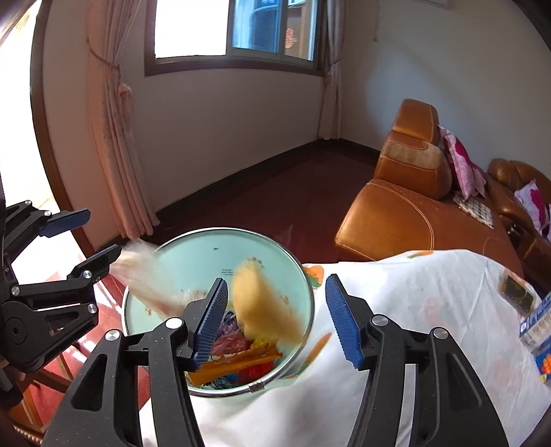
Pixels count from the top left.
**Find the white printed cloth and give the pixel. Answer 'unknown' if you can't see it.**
<401, 312>

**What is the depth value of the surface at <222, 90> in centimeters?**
112.6 cm.

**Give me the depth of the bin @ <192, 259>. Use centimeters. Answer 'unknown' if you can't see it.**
30.9 cm.

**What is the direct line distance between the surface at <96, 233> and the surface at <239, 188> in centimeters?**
106.0 cm.

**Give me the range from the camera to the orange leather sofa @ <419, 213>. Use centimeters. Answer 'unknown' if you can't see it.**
77.0 cm.

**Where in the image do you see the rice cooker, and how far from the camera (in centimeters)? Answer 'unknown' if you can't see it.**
unknown

